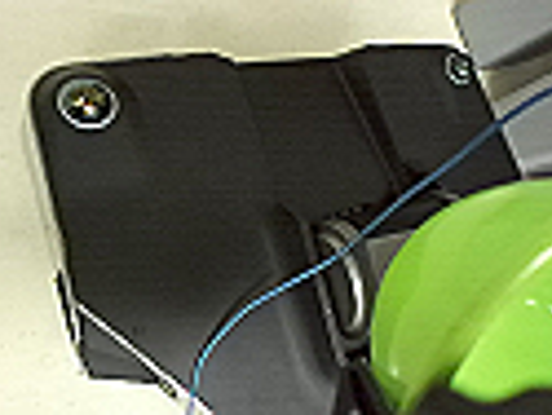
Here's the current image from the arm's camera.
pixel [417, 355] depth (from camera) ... 109 mm.
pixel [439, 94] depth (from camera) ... 613 mm.
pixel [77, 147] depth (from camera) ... 425 mm.
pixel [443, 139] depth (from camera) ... 590 mm.
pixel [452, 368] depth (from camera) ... 98 mm.
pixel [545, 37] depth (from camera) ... 844 mm.
